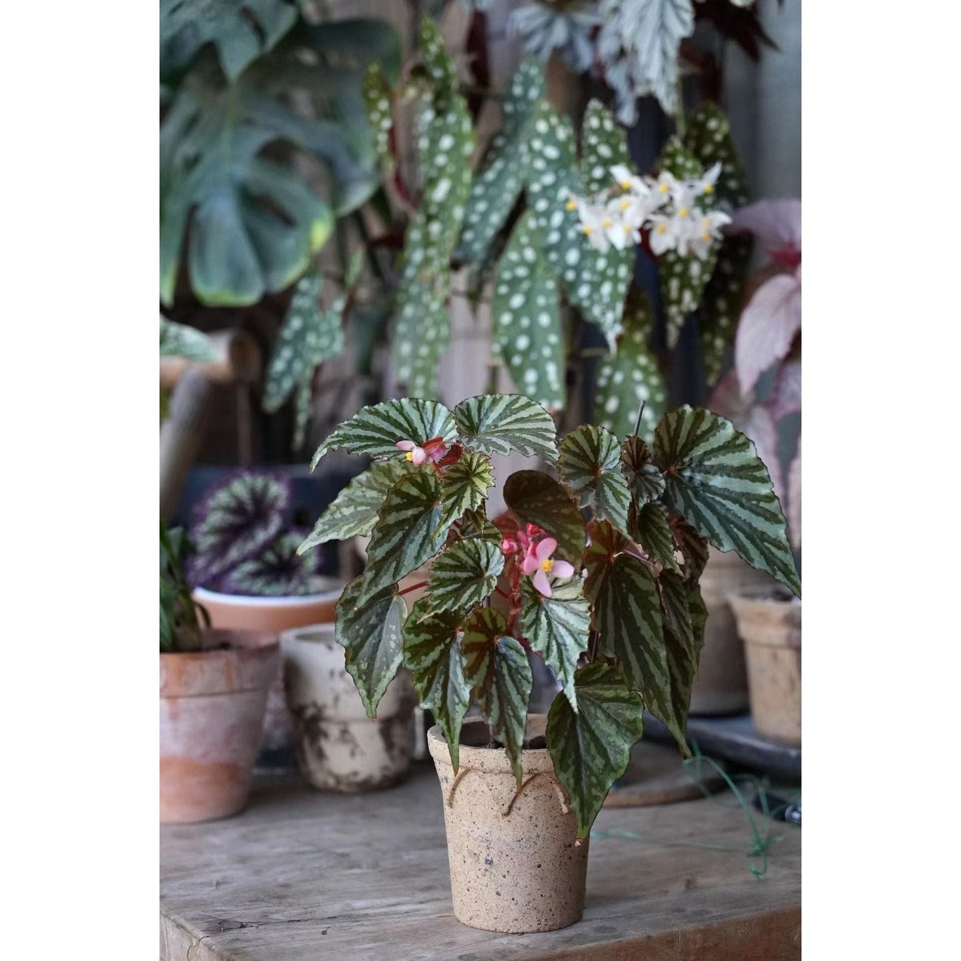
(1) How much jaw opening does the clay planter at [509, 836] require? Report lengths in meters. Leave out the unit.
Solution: 0.089
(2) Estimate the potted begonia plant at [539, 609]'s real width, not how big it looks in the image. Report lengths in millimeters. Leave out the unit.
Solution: 332
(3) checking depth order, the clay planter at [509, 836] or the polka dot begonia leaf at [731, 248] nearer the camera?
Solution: clay planter
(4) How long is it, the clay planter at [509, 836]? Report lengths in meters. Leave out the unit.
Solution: 0.151
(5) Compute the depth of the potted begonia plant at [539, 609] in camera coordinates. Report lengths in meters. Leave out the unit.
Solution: 1.186
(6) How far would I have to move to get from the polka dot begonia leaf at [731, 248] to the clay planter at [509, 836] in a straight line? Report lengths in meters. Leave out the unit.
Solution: 0.691
